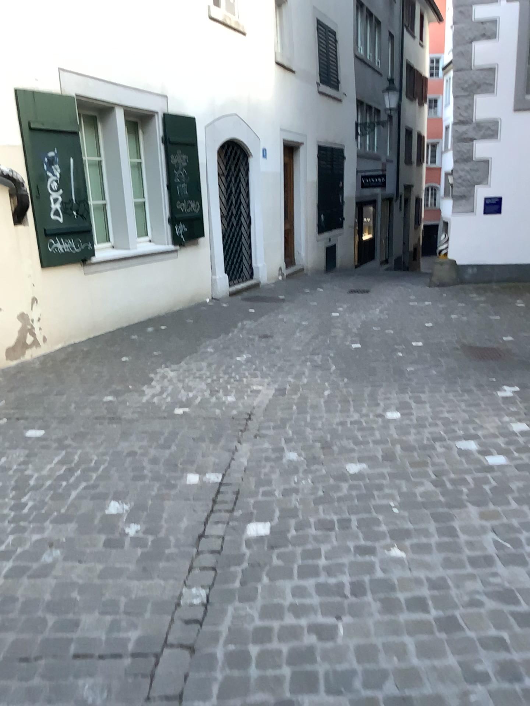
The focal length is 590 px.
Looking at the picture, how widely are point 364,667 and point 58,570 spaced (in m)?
1.27

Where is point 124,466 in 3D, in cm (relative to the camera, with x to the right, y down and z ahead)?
(-78, 68, 329)

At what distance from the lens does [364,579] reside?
2.16 m

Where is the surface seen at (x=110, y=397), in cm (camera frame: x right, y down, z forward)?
(-117, 39, 445)

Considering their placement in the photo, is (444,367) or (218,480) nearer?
(218,480)

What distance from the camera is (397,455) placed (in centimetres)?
319

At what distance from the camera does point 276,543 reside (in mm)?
2467

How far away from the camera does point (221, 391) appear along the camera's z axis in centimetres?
458

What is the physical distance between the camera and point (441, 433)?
11.2ft

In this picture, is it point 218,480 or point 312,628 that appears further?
point 218,480

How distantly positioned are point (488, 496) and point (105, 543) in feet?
5.63

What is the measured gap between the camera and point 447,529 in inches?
95.4

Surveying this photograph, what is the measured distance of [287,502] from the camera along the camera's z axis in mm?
2809

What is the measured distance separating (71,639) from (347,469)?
1603 millimetres

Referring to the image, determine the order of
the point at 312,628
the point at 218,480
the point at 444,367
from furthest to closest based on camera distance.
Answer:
the point at 444,367, the point at 218,480, the point at 312,628

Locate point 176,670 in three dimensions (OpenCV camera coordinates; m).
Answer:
(-0.27, 1.00, 1.81)

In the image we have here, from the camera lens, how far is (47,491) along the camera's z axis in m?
3.00

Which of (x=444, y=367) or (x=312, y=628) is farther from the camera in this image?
(x=444, y=367)

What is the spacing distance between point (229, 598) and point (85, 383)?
3.02m

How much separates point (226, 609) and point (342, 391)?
2.48m

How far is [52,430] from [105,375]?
3.99 ft

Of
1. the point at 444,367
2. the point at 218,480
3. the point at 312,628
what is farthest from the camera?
the point at 444,367

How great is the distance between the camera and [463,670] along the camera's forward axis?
5.53 feet
